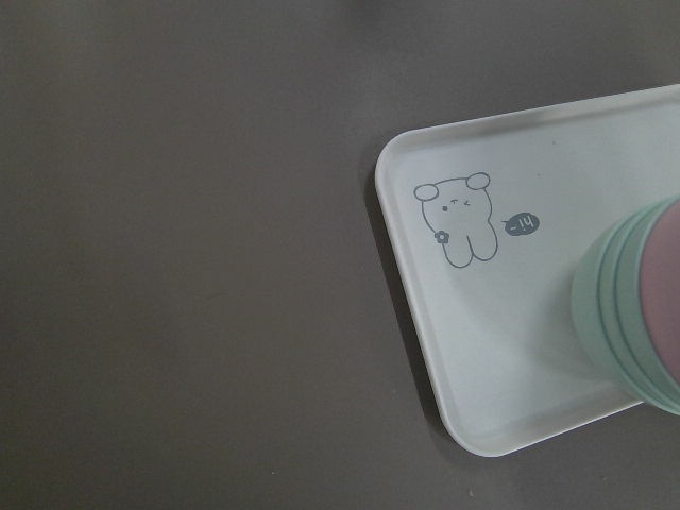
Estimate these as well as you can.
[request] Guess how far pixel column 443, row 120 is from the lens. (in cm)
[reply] Pixel column 443, row 120 sits about 35.9 cm away.
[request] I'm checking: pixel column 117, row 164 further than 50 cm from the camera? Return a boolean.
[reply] false
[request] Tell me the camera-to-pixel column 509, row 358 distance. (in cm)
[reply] The camera is 33.8 cm from pixel column 509, row 358.
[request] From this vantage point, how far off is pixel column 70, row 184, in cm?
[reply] The depth is 29.6 cm.
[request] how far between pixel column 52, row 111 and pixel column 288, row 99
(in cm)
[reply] It's about 14.6 cm.
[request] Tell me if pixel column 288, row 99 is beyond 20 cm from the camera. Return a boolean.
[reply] true
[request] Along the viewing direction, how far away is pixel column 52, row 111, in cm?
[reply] 30.1 cm, roughly.
